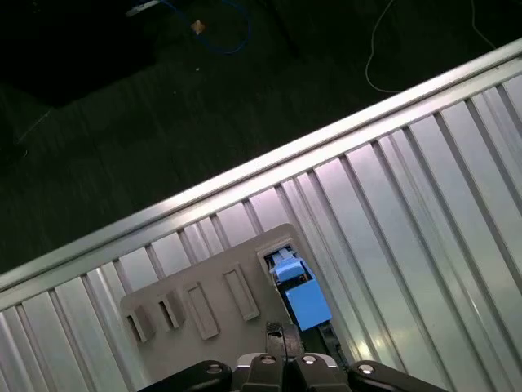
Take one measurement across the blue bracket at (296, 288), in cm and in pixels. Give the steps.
True size: about 2.1 cm
Endpoints: (285, 295), (316, 278)
Size in pixels = sqrt((316 - 285)^2 + (295 - 278)^2) = 35 px
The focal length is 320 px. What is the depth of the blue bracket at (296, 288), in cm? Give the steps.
Distance = focal length * true size / size in pixels = 320 * 2.1 / 35 = 19.2 cm
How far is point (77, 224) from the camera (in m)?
1.165
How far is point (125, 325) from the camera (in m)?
0.324
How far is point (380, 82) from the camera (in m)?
1.188
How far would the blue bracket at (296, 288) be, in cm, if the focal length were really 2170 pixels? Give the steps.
Distance = focal length * true size / size in pixels = 2170 * 2.1 / 35 = 130.2 cm
